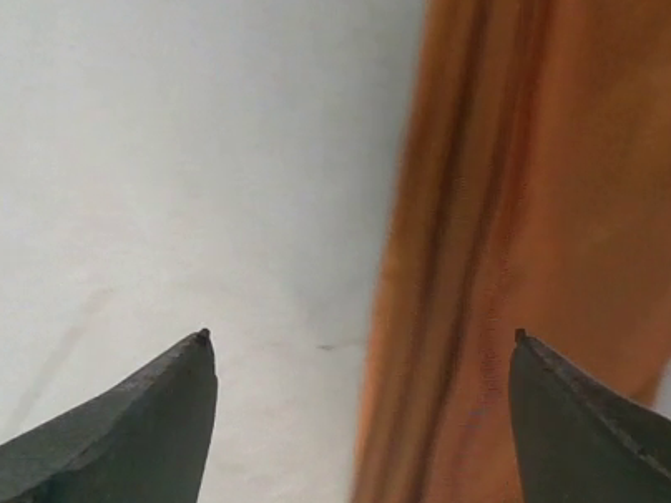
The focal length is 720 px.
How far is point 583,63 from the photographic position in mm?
181

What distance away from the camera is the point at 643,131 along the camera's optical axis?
7.31 inches

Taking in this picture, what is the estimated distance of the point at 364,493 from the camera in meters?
0.211

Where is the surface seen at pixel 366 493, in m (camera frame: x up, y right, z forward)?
(-0.072, 0.009, 0.211)

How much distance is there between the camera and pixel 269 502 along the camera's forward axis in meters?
0.211

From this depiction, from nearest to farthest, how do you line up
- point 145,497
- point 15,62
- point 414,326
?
point 145,497, point 15,62, point 414,326

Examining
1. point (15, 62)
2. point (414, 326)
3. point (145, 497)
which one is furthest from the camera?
point (414, 326)

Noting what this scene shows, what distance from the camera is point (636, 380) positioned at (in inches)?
8.01

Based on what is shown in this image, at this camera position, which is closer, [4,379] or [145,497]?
[145,497]

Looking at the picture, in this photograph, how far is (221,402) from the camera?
20.3 cm

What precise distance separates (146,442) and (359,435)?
112mm

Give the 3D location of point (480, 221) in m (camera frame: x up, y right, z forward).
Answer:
(0.008, 0.039, 0.192)

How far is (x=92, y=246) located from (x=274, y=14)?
0.250 ft

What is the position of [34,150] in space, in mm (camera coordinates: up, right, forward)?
(25, -76, 184)

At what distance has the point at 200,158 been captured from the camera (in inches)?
7.32

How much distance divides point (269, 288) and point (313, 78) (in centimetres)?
5.6

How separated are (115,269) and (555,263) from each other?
4.68 inches

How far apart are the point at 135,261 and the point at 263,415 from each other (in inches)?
2.21

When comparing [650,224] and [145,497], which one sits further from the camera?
[650,224]

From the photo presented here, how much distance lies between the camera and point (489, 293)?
19.7 centimetres

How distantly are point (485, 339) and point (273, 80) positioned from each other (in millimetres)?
91

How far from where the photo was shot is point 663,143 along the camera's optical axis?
0.612 ft
